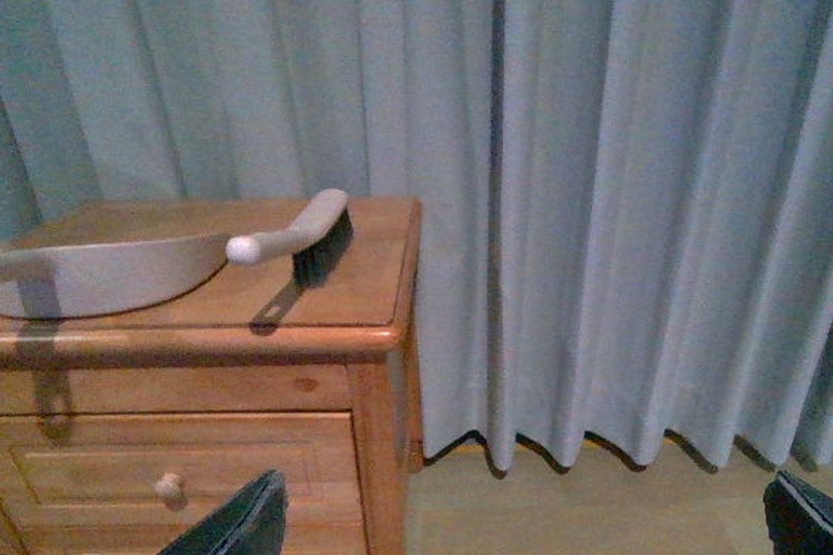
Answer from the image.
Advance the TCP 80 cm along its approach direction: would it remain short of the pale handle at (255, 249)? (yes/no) no
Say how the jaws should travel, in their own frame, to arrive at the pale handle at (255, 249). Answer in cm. Move the gripper 17.5 cm to the left, 8.1 cm down and 35.3 cm forward.
